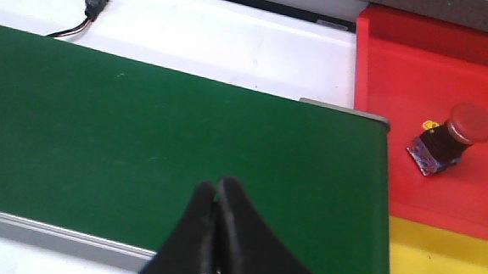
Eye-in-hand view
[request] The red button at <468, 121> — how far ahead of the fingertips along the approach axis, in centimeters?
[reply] 22.7 cm
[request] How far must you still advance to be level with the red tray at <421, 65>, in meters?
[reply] 0.373 m
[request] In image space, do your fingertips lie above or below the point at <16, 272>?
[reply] above
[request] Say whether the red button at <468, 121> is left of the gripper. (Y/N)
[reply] N
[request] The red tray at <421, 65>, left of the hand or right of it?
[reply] right
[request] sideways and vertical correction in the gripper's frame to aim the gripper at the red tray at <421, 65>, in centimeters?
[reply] right 23.4 cm, down 6.4 cm
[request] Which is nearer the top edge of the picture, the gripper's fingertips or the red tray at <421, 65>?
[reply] the red tray at <421, 65>
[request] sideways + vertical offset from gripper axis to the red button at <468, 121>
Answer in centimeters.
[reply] right 20.8 cm, down 7.1 cm
